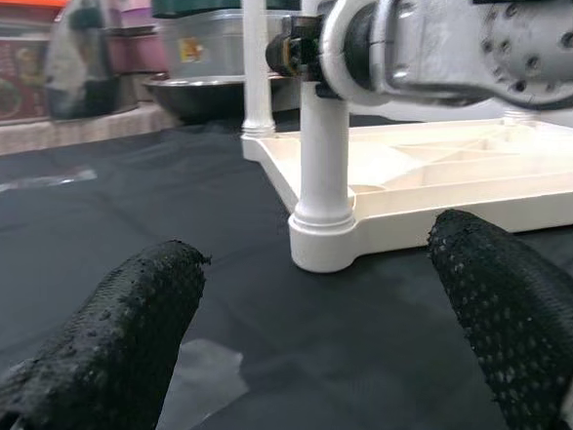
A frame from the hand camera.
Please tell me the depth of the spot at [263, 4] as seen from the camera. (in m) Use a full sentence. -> The distance between the lens and the spot at [263, 4] is 0.45 metres.
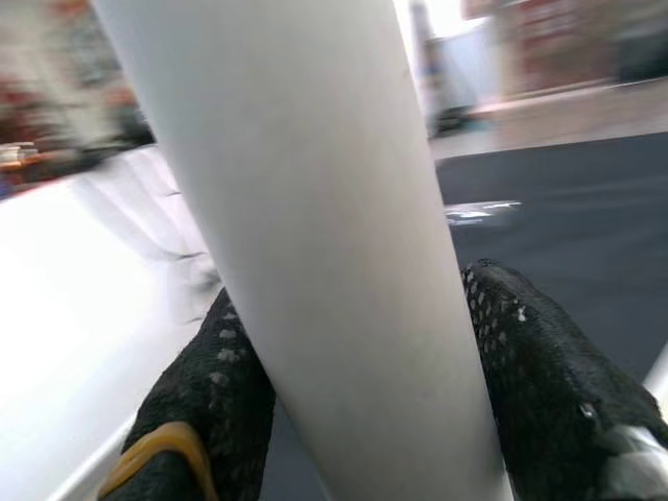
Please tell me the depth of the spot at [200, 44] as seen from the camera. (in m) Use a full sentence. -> The distance between the lens and the spot at [200, 44] is 0.05 metres.
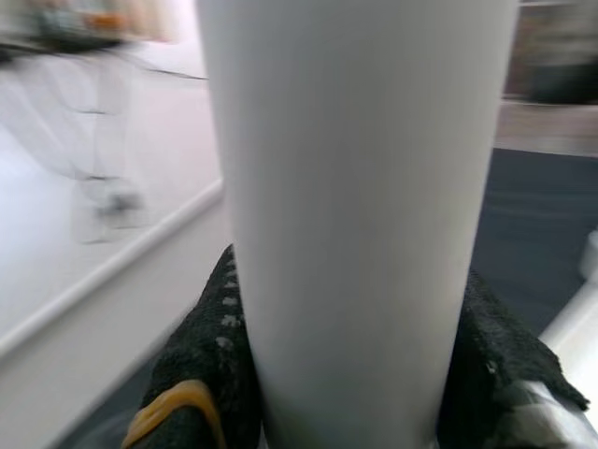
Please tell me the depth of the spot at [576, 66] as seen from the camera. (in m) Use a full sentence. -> The distance between the lens and the spot at [576, 66] is 0.79 metres.
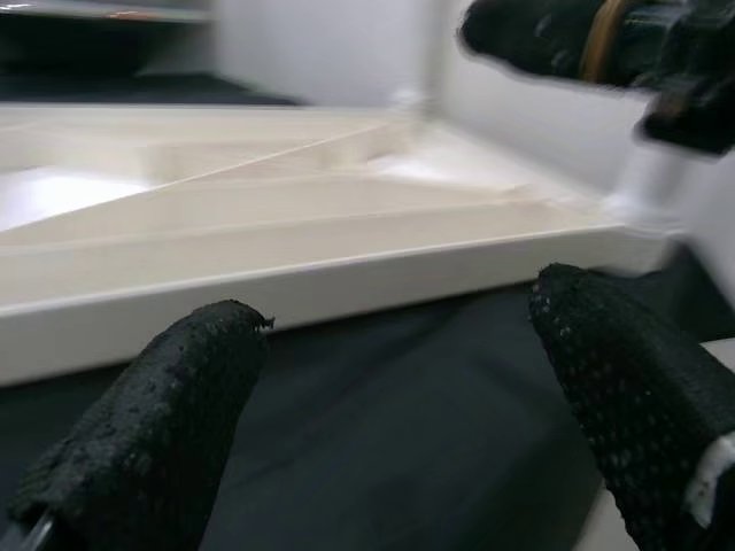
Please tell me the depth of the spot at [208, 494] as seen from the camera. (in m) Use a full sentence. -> The distance between the lens and the spot at [208, 494] is 0.07 metres.
